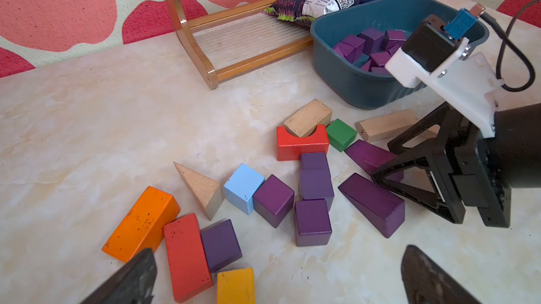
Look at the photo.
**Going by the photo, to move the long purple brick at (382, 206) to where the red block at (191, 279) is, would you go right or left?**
Left.

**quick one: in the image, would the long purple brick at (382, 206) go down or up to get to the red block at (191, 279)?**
Down.

